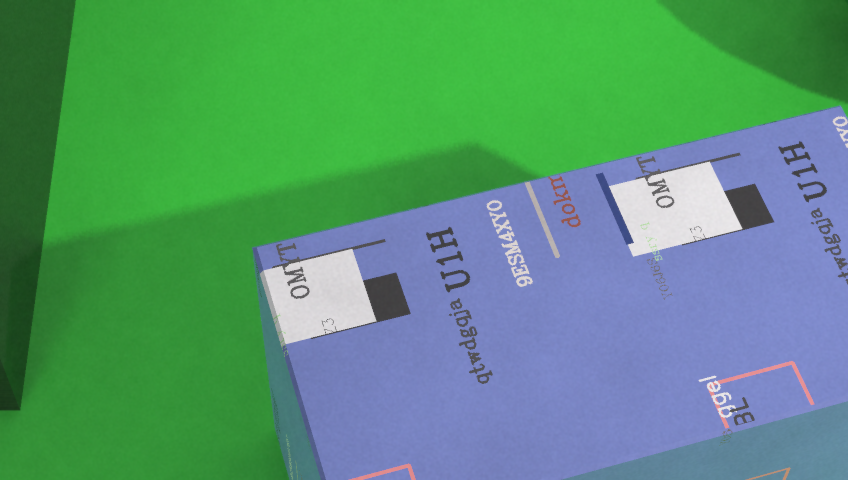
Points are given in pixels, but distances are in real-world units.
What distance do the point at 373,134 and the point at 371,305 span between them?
0.124m

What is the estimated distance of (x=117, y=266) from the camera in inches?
16.34

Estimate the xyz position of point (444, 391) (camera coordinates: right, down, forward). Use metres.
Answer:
(0.004, 0.027, 0.311)

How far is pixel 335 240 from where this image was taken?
329 mm

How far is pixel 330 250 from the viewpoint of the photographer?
327 mm

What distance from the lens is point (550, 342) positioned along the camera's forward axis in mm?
317

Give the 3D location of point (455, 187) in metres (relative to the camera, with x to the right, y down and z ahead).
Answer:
(0.008, -0.013, 0.429)

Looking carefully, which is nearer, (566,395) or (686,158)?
(566,395)

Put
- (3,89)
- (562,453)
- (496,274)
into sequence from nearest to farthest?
1. (562,453)
2. (496,274)
3. (3,89)

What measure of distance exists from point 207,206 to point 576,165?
9.3cm

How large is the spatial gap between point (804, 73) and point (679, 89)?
0.034 m

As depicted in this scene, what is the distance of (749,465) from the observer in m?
0.323

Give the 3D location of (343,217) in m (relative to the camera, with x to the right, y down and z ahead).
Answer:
(-0.020, -0.006, 0.424)

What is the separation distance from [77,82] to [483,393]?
182mm

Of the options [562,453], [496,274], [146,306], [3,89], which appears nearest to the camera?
[562,453]

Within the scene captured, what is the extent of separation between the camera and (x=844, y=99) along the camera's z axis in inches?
17.59

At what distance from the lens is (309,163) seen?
1.420 ft

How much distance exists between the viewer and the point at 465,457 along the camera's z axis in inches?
11.95

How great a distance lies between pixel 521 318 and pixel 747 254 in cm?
4.6

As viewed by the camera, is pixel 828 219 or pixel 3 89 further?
pixel 3 89

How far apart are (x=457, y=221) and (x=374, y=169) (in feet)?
0.339

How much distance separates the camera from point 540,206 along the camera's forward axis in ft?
1.095

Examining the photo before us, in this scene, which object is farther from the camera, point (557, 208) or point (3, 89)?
point (3, 89)
